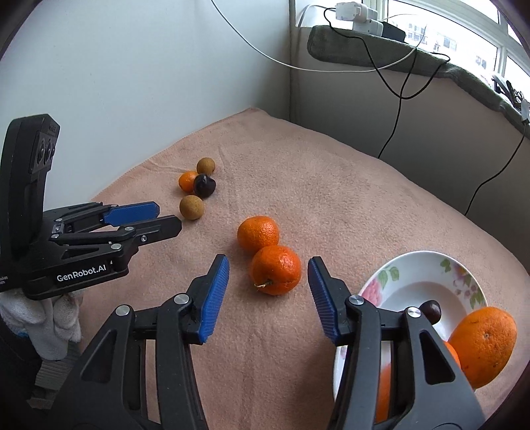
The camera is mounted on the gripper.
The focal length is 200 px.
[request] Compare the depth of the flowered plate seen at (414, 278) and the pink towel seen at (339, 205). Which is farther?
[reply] pink towel
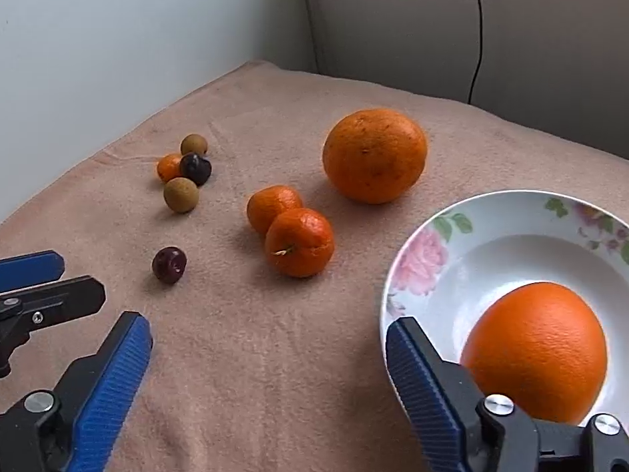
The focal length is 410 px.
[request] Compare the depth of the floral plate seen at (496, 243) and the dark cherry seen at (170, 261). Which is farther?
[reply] dark cherry
